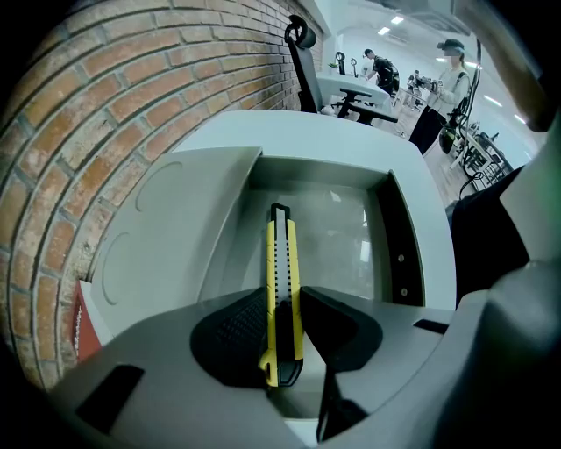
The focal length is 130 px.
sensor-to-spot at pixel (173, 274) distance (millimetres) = 78
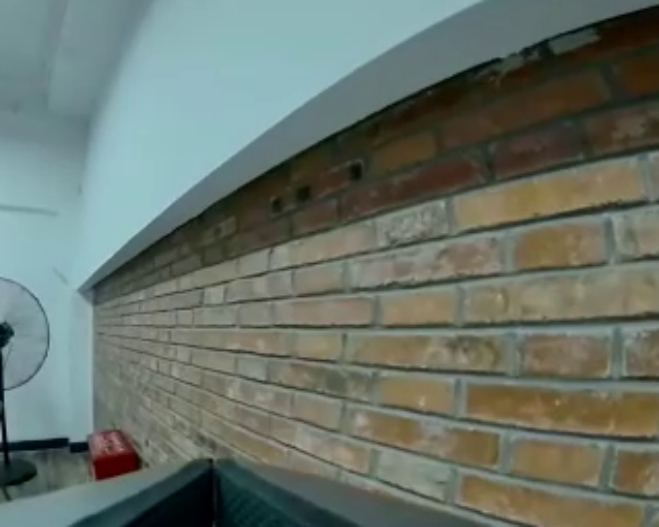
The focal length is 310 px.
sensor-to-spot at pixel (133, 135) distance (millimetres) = 1044
